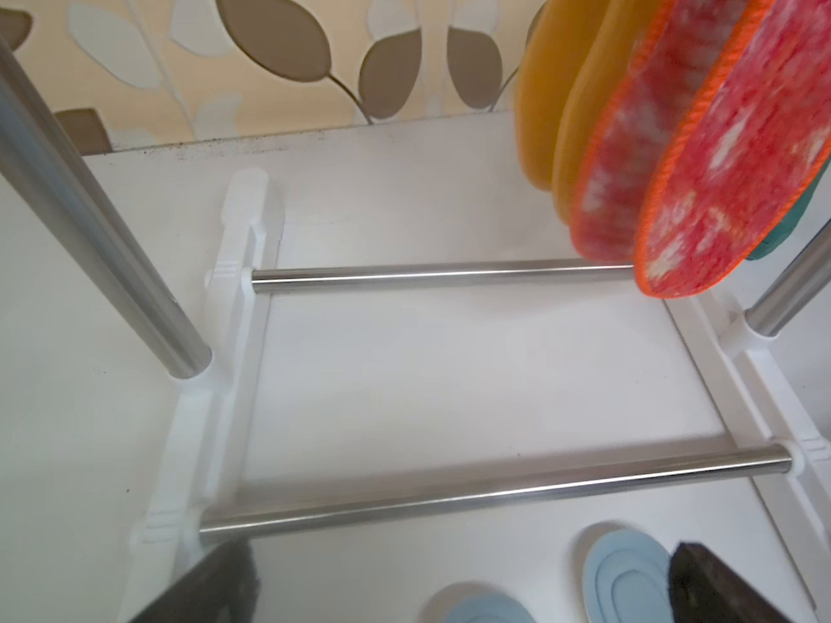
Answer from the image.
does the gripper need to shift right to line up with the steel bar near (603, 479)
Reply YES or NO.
YES
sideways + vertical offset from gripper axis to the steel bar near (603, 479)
right by 3 in, down by 4 in
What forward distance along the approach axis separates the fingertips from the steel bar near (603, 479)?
5 in
